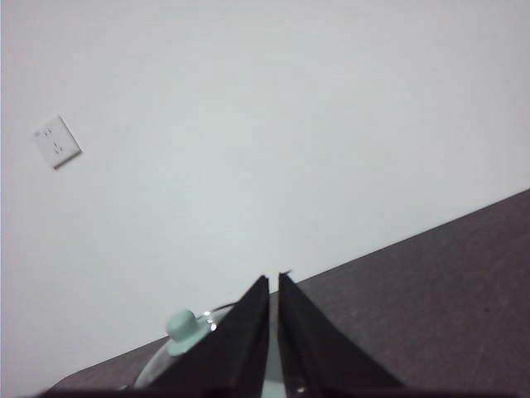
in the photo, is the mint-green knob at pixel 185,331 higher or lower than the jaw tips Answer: lower
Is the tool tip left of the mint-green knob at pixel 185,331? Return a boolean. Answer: false
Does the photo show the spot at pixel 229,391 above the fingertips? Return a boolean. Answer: false
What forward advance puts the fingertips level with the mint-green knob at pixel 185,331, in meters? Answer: 0.202
